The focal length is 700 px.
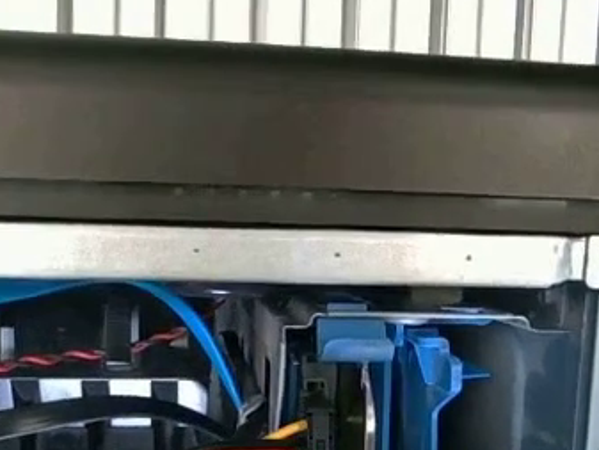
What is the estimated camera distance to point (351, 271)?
143 mm

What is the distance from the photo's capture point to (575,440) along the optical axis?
0.522 ft

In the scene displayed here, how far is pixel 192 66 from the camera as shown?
14.0 cm

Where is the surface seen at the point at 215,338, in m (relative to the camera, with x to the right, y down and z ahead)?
(-0.024, 0.033, 0.198)

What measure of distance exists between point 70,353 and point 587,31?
273 millimetres

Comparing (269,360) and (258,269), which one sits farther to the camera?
(269,360)

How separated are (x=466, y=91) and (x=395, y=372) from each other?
0.090 meters

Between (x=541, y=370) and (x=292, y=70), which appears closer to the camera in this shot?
(x=292, y=70)

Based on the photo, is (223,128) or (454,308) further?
(454,308)

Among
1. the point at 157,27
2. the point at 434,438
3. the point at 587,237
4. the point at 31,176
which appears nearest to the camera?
the point at 31,176

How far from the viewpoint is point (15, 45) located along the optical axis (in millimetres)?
137

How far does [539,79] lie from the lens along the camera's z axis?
15.3cm

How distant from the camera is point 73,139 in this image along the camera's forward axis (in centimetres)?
13.4

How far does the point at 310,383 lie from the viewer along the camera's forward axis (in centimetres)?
15.9

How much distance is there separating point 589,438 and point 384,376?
57mm

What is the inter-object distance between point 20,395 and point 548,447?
148 mm

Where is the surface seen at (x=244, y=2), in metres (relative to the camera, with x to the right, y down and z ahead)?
(-0.024, -0.095, 0.312)

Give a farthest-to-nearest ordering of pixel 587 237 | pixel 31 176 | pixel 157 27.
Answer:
1. pixel 157 27
2. pixel 587 237
3. pixel 31 176

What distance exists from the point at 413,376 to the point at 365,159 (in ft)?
0.252

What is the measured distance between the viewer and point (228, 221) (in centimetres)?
14.0

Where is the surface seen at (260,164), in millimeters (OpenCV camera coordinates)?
(-8, -12, 139)

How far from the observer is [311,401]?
0.156 meters
